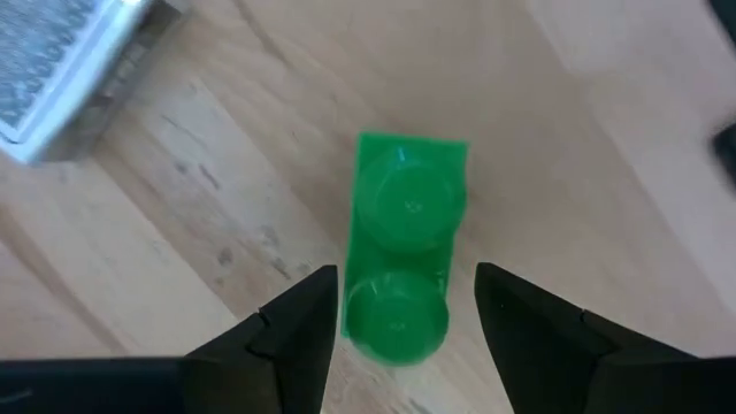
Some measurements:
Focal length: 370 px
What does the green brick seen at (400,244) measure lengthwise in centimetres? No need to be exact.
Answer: 6cm, roughly.
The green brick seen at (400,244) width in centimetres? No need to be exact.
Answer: About 3cm.
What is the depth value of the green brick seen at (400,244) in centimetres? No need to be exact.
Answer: The camera is 9cm from the green brick seen at (400,244).
